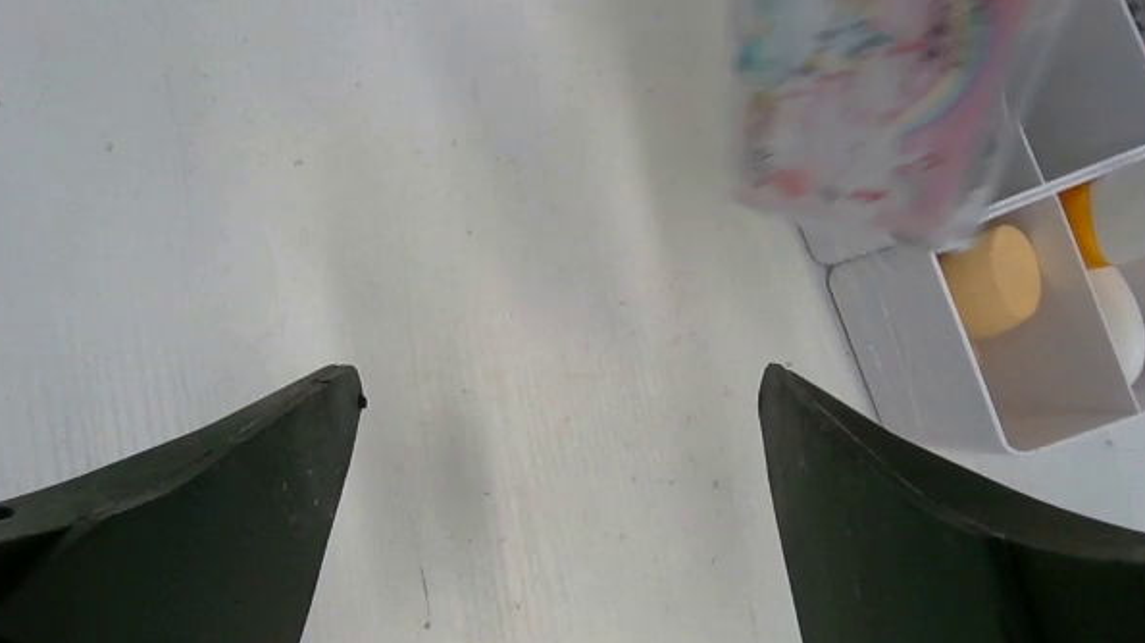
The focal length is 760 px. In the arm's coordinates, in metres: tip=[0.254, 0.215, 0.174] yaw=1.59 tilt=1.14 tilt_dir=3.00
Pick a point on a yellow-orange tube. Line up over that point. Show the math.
Yellow-orange tube: at (1128, 208)
Spot straight below the gripper: (441, 429)
Gap right in the picture ≈ 0.231 m
Gap up in the picture ≈ 0.080 m
Picture right, in the arm's axes = (cos(yaw), sin(yaw)) = (cos(1.59), sin(1.59)) = (-0.019, 1.000)
Picture up, in the arm's axes = (-sin(yaw), cos(yaw)) = (-1.000, -0.019)
Move = gap right × picture right + gap up × picture up = 0.231 × (-0.019, 1.000) + 0.080 × (-1.000, -0.019) = (-0.084, 0.229) m
Goal = tip + move = (0.254, 0.215) + (-0.084, 0.229) = (0.170, 0.444) m
Distance to move = √((-0.084)² + 0.229²) = 0.244 m
Lined up to begin with (within 0.02 m)? 0.244 ≥ 0.02, so no
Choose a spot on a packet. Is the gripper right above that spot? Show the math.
Packet: at (876, 45)
Spot straight below the gripper: (441, 429)
Gap right in the picture ≈ 0.052 m
Gap up in the picture ≈ 0.065 m
Picture right, in the arm's axes = (cos(yaw), sin(yaw)) = (cos(1.59), sin(1.59)) = (-0.019, 1.000)
Picture up, in the arm's axes = (-sin(yaw), cos(yaw)) = (-1.000, -0.019)
Move = gap right × picture right + gap up × picture up = 0.052 × (-0.019, 1.000) + 0.065 × (-1.000, -0.019) = (-0.066, 0.051) m
Goal = tip + move = (0.254, 0.215) + (-0.066, 0.051) = (0.188, 0.266) m
Distance to move = √((-0.066)² + 0.051²) = 0.083 m
Lined up (within 0.02 m)? 0.083 ≥ 0.02, so no
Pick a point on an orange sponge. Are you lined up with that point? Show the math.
Orange sponge: at (992, 280)
Spot straight below the gripper: (441, 429)
Gap right in the picture ≈ 0.194 m
Gap up in the picture ≈ 0.057 m
Picture right, in the arm's axes = (cos(yaw), sin(yaw)) = (cos(1.59), sin(1.59)) = (-0.019, 1.000)
Picture up, in the arm's axes = (-sin(yaw), cos(yaw)) = (-1.000, -0.019)
Move = gap right × picture right + gap up × picture up = 0.194 × (-0.019, 1.000) + 0.057 × (-1.000, -0.019) = (-0.061, 0.193) m
Goal = tip + move = (0.254, 0.215) + (-0.061, 0.193) = (0.193, 0.408) m
Distance to move = √((-0.061)² + 0.193²) = 0.202 m
Lined up (within 0.02 m)? 0.202 ≥ 0.02, so no
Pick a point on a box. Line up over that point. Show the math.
Box: at (907, 339)
Spot straight below the gripper: (441, 429)
Gap right in the picture ≈ 0.188 m
Gap up in the picture ≈ 0.039 m
Picture right, in the arm's axes = (cos(yaw), sin(yaw)) = (cos(1.59), sin(1.59)) = (-0.019, 1.000)
Picture up, in the arm's axes = (-sin(yaw), cos(yaw)) = (-1.000, -0.019)
Move = gap right × picture right + gap up × picture up = 0.188 × (-0.019, 1.000) + 0.039 × (-1.000, -0.019) = (-0.043, 0.187) m
Goal = tip + move = (0.254, 0.215) + (-0.043, 0.187) = (0.211, 0.402) m
Distance to move = √((-0.043)² + 0.187²) = 0.192 m
Lined up to begin with (within 0.02 m)? 0.192 ≥ 0.02, so no
